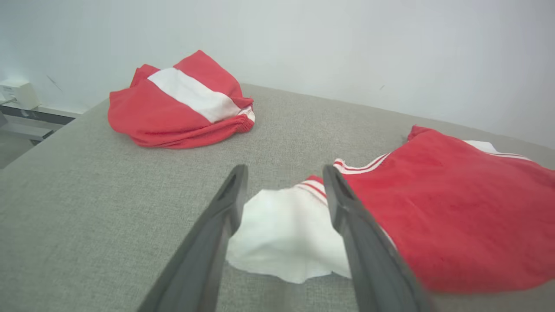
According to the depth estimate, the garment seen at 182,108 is ten inches from the camera.
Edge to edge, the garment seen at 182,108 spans seven inches.
